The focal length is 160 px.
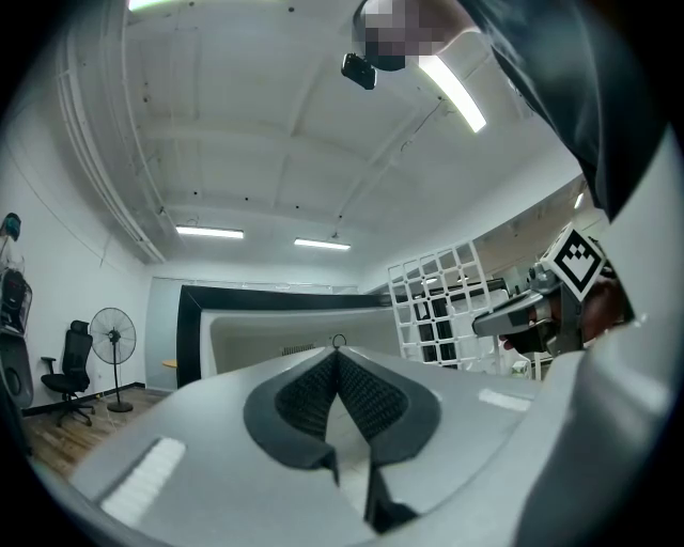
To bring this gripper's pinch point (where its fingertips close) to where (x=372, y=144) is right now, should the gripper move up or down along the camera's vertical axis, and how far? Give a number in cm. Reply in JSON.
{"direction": "up", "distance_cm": 234.9}

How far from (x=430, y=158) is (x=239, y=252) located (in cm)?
518.3

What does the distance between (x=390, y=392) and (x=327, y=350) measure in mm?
50

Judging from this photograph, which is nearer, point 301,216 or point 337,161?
point 337,161

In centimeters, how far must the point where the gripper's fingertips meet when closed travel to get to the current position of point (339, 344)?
36.0

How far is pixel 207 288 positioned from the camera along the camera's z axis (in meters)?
0.131

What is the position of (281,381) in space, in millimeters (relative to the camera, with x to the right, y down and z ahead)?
(-28, 52, 64)

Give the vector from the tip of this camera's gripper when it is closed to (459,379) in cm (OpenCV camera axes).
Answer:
(4.5, -0.5, -5.5)

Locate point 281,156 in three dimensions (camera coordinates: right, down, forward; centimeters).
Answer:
(-106.9, -206.5, 243.0)

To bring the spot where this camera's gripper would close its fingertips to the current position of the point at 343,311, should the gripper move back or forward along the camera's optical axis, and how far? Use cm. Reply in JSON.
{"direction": "forward", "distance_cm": 11.3}

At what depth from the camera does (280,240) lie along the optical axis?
4619 mm

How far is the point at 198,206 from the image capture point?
108.90 inches

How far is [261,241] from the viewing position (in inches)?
176.45

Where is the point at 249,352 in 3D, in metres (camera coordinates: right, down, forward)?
(-0.197, 0.173, 0.298)

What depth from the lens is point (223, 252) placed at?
388.5 cm

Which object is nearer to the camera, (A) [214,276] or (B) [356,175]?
(B) [356,175]

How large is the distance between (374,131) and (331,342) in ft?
10.481

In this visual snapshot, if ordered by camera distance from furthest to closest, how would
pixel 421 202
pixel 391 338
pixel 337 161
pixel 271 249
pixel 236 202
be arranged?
pixel 271 249 → pixel 421 202 → pixel 236 202 → pixel 337 161 → pixel 391 338

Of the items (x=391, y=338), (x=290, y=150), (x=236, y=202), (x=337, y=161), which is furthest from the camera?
(x=236, y=202)

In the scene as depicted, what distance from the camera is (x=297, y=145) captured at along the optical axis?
90.85 inches

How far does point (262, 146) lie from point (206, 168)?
3.877ft

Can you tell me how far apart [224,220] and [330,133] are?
10.252 feet

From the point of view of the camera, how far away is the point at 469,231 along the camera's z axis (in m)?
2.750

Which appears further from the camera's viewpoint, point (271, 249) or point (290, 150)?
point (271, 249)

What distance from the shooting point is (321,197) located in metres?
3.504

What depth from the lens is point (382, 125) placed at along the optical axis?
2.094 m

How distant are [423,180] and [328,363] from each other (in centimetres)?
410.5
